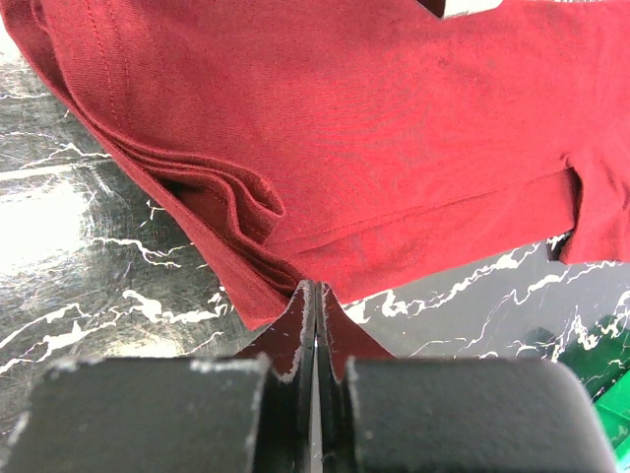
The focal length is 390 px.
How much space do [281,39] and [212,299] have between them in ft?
0.47

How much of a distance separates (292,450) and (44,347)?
17.0 cm

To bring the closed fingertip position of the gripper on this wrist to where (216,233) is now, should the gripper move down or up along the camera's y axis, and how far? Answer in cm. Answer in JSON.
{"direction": "up", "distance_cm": 2.3}

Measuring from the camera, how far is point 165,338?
20.5 cm

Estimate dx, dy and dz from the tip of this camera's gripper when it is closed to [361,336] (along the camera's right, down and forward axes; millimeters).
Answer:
(12, 4, -57)

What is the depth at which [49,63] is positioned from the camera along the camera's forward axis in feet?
0.51

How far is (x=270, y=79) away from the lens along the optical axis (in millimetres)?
201

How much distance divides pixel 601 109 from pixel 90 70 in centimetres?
39.7

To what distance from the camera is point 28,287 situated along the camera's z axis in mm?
172

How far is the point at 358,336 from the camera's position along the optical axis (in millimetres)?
92

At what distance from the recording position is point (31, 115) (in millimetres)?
163

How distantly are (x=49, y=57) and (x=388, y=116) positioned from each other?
0.570 ft

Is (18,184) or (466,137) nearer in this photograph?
(18,184)

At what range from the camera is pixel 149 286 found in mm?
197

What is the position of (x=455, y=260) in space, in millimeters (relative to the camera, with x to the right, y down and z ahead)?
(102, 15, 287)

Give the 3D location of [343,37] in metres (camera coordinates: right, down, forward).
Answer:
(0.014, -0.114, 0.215)

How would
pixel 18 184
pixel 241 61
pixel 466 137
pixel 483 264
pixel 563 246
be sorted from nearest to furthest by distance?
pixel 18 184, pixel 241 61, pixel 466 137, pixel 483 264, pixel 563 246

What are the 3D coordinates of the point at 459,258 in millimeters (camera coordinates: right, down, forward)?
(105, 13, 289)

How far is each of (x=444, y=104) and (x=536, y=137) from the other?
0.10 metres

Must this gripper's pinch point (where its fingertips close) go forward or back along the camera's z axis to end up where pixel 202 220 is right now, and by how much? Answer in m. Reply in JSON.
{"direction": "forward", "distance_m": 0.034}

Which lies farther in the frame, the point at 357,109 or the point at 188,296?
the point at 357,109

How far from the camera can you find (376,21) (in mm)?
224

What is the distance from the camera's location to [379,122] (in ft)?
0.77

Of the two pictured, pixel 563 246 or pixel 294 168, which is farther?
pixel 563 246

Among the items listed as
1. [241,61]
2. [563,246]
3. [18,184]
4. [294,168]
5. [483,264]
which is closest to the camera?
[18,184]

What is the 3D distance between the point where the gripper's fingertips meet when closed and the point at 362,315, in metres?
0.12

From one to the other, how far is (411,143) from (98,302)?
20.2 cm
